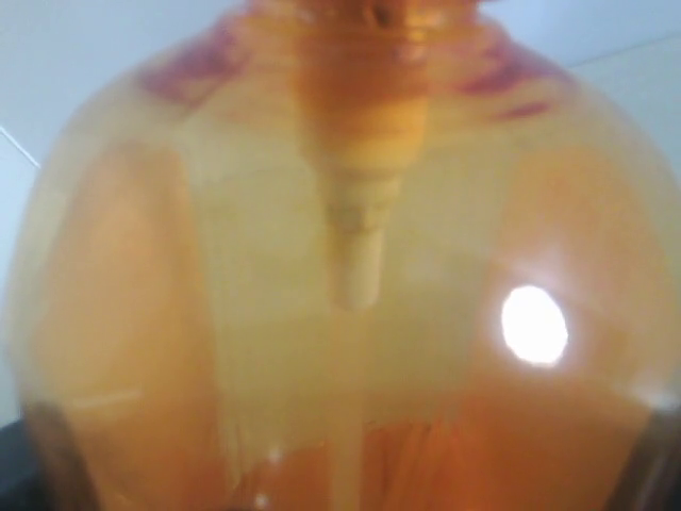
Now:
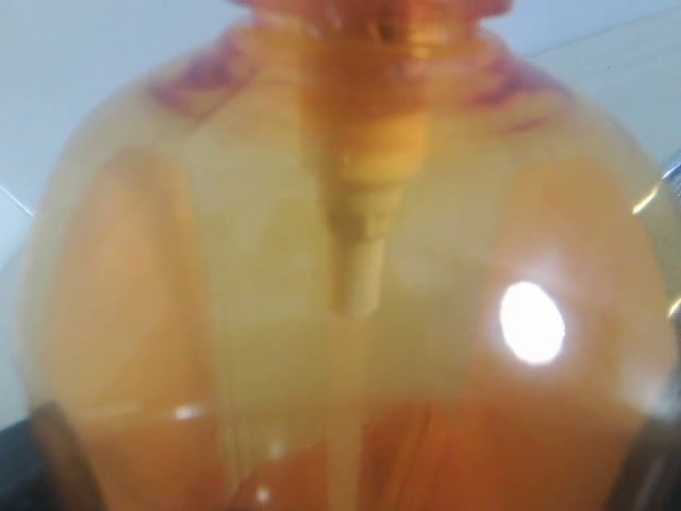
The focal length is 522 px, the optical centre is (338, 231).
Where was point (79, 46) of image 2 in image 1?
[136, 37]
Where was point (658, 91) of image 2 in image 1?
out of view
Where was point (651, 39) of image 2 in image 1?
out of view
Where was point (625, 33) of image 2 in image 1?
out of view
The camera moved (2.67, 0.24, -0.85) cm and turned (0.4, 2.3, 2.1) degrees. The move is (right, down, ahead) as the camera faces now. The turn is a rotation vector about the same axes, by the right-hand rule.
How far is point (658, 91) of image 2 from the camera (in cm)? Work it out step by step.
In image 1: out of view, so can't triangulate
Depth: about 35.7 cm
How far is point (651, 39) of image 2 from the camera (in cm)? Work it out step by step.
In image 1: out of view, so can't triangulate
Depth: about 39.9 cm
